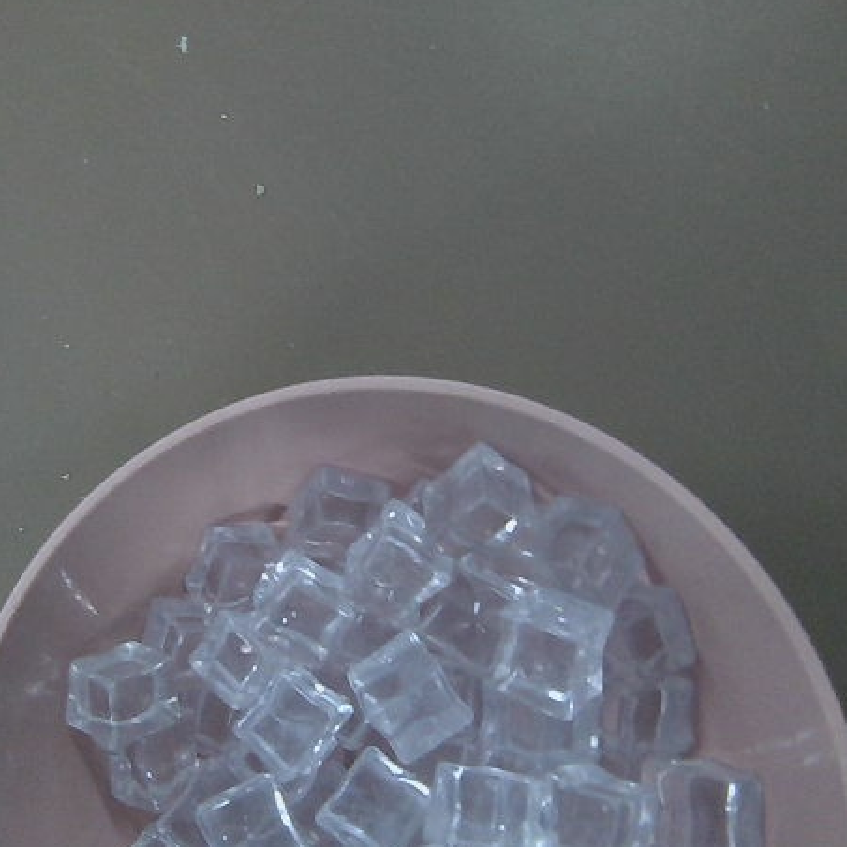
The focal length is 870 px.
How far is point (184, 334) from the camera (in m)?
0.32
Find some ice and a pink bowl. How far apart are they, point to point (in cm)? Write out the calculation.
Ice: at (409, 701), depth ≈ 22.7 cm
Pink bowl: at (30, 817), depth ≈ 22.5 cm
Offset across the image ≈ 10.3 cm
Depth offset = 22.7 − 22.5 = 0.2 cm
Straight-line distance = √(offset across the image² + depth offset²) = √(10.3² + 0.2²) = 10.3 cm
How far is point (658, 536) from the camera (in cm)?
20.9
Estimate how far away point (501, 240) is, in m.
0.30
